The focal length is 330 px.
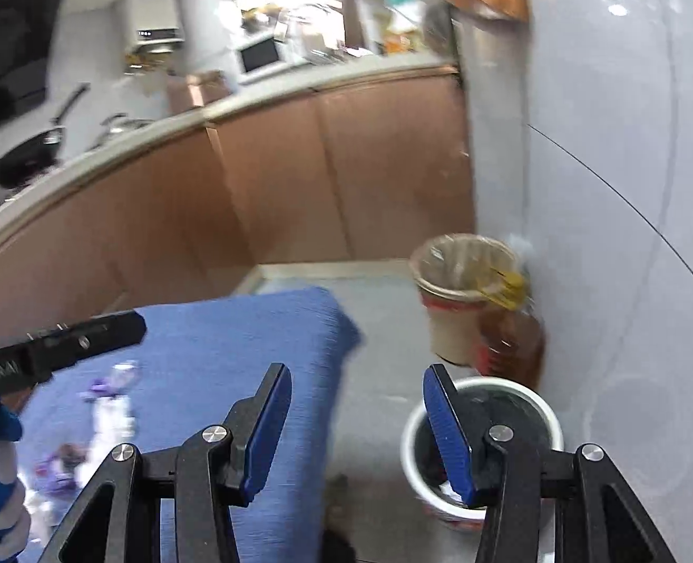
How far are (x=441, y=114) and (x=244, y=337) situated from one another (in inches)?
33.00

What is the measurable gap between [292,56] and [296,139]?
666mm

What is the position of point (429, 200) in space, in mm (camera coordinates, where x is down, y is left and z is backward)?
(-271, -275, -1042)

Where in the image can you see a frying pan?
(28, 154)

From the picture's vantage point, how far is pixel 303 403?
308mm

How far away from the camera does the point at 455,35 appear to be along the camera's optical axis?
1.933 feet

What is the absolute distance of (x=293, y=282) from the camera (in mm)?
1386

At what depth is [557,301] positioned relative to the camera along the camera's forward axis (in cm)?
52.8

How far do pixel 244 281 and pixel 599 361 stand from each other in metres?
1.276

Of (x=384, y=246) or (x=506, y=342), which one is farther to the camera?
(x=384, y=246)

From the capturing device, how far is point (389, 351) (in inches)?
38.10

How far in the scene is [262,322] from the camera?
0.425 m

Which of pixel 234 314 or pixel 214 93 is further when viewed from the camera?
pixel 214 93

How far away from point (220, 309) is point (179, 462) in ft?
1.440

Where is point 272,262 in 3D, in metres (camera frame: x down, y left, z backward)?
(-0.082, 0.324, -1.395)

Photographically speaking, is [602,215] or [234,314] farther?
[234,314]

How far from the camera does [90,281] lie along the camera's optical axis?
0.667 metres

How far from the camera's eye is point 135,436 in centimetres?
29.9
